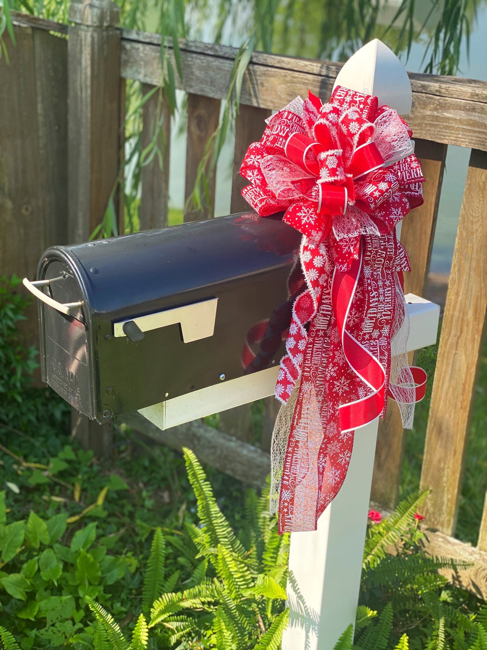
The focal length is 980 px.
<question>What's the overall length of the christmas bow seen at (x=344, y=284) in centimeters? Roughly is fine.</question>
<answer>60</answer>
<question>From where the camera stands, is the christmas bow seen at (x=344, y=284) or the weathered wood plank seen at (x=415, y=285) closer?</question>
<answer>christmas bow</answer>
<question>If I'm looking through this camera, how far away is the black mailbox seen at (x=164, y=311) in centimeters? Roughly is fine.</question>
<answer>125</answer>
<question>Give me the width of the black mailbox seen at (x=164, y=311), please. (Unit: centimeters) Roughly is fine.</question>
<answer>22</answer>
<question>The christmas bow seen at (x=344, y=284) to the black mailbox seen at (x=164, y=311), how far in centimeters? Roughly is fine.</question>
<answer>24</answer>
